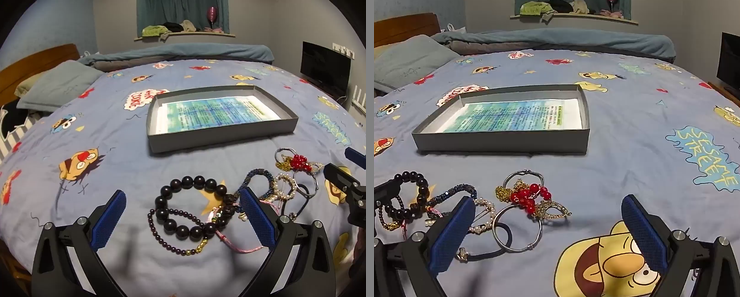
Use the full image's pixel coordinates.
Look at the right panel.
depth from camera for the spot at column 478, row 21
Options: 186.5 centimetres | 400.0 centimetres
186.5 centimetres
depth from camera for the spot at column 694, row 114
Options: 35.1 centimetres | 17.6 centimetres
35.1 centimetres
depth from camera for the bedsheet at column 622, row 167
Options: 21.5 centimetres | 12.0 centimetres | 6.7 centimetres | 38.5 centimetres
21.5 centimetres
